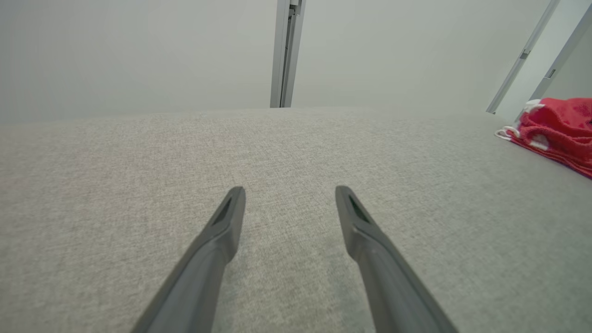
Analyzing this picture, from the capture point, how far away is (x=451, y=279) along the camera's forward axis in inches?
4.62

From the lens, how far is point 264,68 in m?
0.556

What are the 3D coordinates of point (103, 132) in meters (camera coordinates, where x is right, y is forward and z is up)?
(-0.181, 0.208, 0.042)

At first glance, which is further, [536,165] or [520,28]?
[520,28]

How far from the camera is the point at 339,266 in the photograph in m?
0.115

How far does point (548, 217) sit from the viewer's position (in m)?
0.172

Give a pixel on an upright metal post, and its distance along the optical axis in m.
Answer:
[285,53], 0.566 m

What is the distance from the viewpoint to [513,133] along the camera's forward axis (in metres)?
0.325

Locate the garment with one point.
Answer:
(553, 126)

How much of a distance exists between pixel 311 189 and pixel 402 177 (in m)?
0.083

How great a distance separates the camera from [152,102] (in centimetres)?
50.2

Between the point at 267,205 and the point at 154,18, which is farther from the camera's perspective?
the point at 154,18

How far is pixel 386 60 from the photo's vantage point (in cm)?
67.8

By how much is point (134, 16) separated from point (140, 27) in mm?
18

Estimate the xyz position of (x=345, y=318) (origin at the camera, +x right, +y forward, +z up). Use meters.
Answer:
(0.021, 0.096, -0.061)

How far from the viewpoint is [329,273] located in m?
0.111

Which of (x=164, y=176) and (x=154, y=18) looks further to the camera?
(x=154, y=18)

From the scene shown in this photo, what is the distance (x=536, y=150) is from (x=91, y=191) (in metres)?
0.478

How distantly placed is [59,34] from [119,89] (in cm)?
12.4
